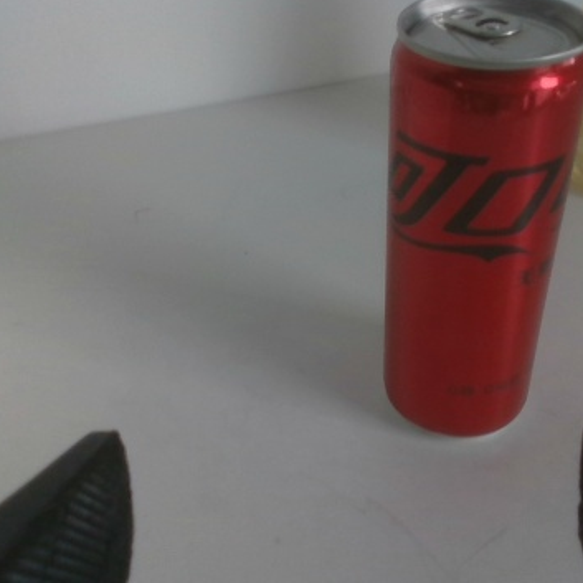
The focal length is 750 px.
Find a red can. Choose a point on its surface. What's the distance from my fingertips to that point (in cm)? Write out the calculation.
Where the fingertips would meet: pixel (359, 480), depth ~ 11.9 cm
Red can: pixel (479, 210), depth ~ 20.6 cm
Ahead = object depth - fingertip depth = 20.6 - 11.9 = 8.7 cm
Right of the fingertips ~ 3.6 cm
Down from the fingertips ~ -5.2 cm
Total distance = sqrt(ahead**2 + right**2 + down**2) = sqrt(8.7**2 + 3.6**2 + (-5.2)**2) = 10.8 cm
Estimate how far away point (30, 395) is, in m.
0.301
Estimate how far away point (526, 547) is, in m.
0.240
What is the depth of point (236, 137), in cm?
48.7
